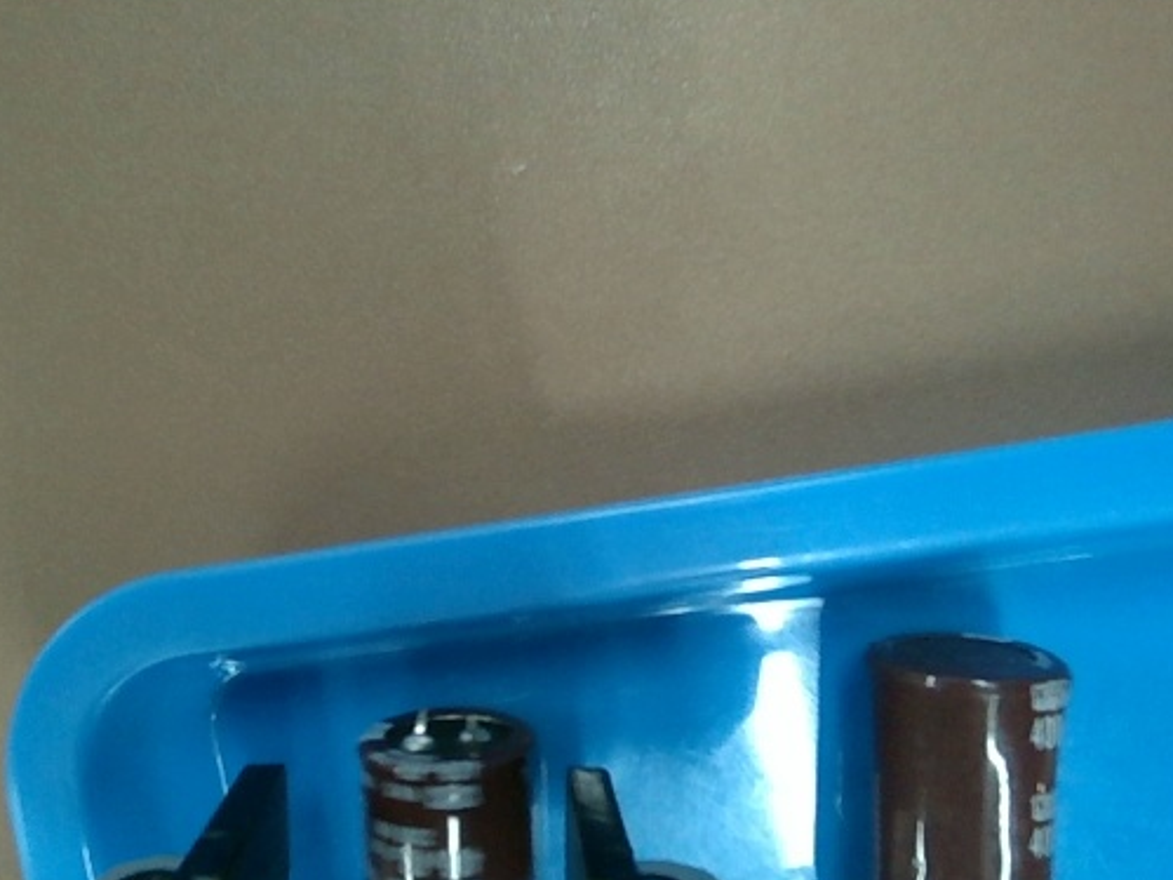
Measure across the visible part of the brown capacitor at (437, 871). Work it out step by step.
True size ≈ 2.6 cm
Edges: (368, 873), (532, 869)
Apparent size = sqrt((532 - 368)^2 + (873 - 869)^2) = 164 px
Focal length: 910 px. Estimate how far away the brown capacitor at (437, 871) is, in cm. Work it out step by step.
Depth = focal length * true size / apparent size = 910 * 2.6 / 164 = 14.4 cm
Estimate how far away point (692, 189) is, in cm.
15.8
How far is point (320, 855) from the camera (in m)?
0.17
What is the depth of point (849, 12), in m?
0.15
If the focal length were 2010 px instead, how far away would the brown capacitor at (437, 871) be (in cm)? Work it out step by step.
Depth = focal length * true size / apparent size = 2010 * 2.6 / 164 = 31.9 cm
